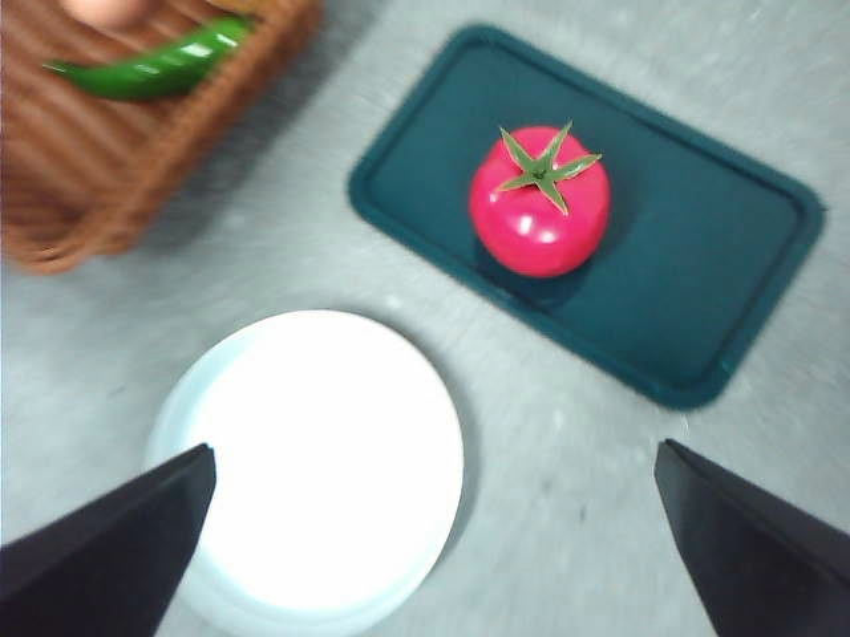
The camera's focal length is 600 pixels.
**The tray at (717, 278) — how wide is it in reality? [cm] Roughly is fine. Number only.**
16

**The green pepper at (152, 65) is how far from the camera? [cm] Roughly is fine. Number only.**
40

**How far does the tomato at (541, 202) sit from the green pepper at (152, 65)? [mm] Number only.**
276

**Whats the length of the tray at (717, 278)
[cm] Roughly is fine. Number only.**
27

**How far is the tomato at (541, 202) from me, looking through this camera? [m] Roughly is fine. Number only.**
0.31

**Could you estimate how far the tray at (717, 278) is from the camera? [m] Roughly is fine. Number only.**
0.36

